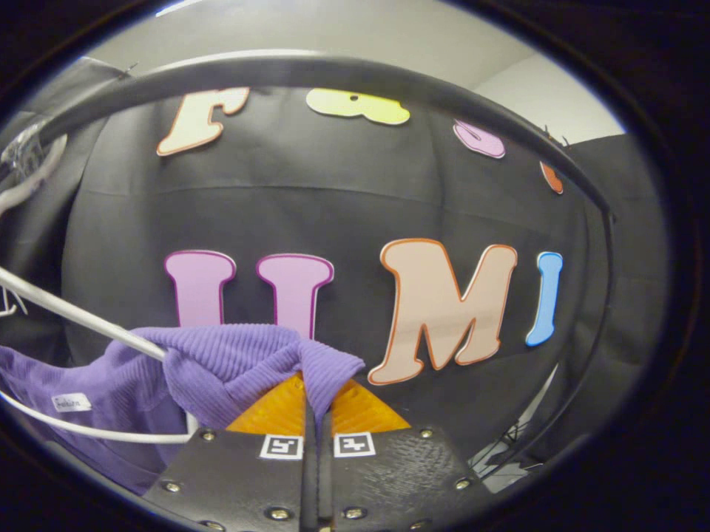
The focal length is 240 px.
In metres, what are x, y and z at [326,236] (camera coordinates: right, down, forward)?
(-0.045, -0.055, 0.378)

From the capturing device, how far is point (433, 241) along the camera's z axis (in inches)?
15.15

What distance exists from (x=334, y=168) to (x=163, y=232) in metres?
0.350

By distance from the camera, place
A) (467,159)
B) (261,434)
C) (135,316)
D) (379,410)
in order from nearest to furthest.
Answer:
(261,434) → (379,410) → (135,316) → (467,159)

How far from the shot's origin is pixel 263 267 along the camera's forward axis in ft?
1.172

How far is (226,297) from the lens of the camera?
1.154 feet

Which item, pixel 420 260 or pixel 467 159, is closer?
pixel 420 260

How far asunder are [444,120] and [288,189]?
0.466m

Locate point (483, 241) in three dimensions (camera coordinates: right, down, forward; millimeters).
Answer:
(271, -59, 440)

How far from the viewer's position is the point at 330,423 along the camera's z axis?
3.09 inches

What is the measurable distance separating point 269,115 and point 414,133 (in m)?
0.317

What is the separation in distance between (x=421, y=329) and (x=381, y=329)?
0.072 metres

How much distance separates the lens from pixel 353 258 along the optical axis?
0.383 m

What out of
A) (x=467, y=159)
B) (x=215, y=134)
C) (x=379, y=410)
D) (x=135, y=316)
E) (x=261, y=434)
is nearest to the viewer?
(x=261, y=434)

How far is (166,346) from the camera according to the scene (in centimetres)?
11.3

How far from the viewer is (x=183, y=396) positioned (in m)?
0.098

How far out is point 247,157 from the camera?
1.201 ft

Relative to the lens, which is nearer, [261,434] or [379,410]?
[261,434]

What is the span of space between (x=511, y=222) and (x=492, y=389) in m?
0.472

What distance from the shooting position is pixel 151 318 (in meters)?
0.315

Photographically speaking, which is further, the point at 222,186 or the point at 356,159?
the point at 356,159

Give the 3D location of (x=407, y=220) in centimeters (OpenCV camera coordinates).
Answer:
(9.5, -9.0, 40.3)

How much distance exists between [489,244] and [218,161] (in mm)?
579
